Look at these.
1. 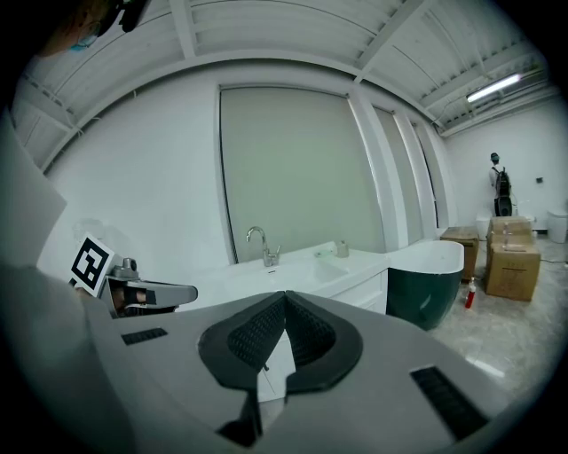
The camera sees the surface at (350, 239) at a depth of 1.23 metres.
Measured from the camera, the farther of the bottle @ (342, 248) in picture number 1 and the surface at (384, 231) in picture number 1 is the surface at (384, 231) in picture number 1.
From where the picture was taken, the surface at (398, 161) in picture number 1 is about 1.47 metres away.
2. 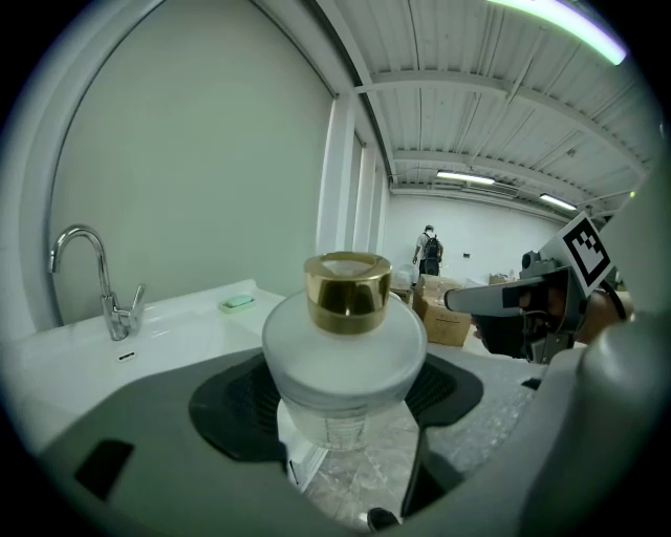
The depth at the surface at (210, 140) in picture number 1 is 0.81 metres.
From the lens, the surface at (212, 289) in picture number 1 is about 0.61 metres away.
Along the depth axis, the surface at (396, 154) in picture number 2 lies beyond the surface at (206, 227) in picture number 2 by 2.06 metres.
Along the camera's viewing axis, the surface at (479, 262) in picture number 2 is 3.44 metres out.
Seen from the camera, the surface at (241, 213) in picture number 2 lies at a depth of 0.70 metres.
